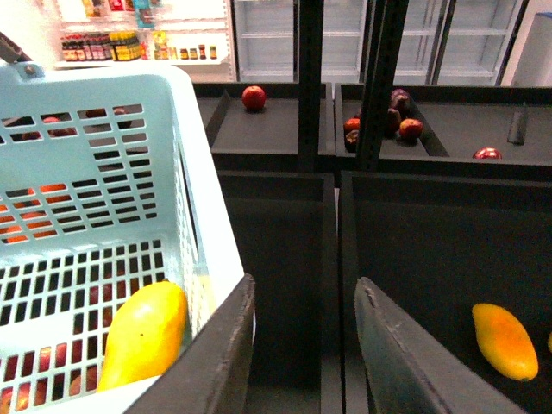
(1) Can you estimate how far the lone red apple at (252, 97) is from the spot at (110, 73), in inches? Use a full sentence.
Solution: A string stretched from the spot at (110, 73) to the lone red apple at (252, 97) would measure 46.8 in.
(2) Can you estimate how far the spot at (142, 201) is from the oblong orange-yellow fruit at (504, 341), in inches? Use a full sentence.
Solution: A string stretched from the oblong orange-yellow fruit at (504, 341) to the spot at (142, 201) would measure 20.5 in.
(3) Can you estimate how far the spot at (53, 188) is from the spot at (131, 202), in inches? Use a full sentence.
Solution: A string stretched from the spot at (131, 202) to the spot at (53, 188) would measure 3.0 in.
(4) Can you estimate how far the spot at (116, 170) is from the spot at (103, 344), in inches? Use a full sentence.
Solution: A string stretched from the spot at (103, 344) to the spot at (116, 170) would measure 6.8 in.
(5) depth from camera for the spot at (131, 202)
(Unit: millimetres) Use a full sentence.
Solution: The distance between the lens and the spot at (131, 202) is 377 mm.
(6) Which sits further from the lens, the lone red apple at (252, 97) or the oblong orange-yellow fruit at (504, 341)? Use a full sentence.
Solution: Of the oblong orange-yellow fruit at (504, 341) and the lone red apple at (252, 97), the more distant from the viewpoint is the lone red apple.
